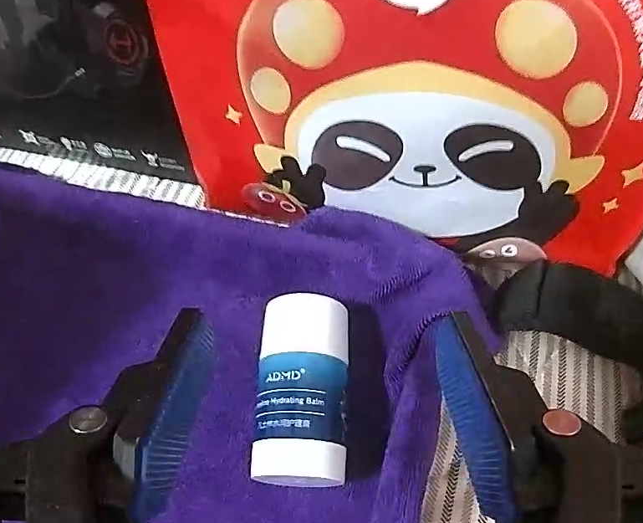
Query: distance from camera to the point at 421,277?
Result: Approx. 21.0 cm
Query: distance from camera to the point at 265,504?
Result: Approx. 19.6 cm
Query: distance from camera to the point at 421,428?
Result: Approx. 18.4 cm
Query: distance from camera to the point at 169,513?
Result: Approx. 19.3 cm
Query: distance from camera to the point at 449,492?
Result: Approx. 20.1 cm
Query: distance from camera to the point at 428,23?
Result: Approx. 15.3 cm
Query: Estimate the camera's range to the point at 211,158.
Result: Approx. 23.8 cm
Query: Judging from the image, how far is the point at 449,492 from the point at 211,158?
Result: Approx. 18.7 cm
